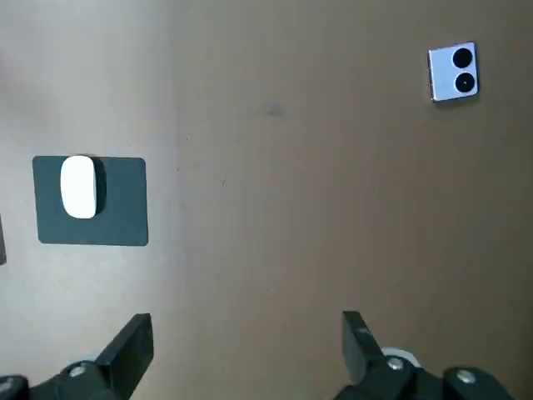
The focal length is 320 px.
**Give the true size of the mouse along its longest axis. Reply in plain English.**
The length of the mouse is about 4.5 inches.

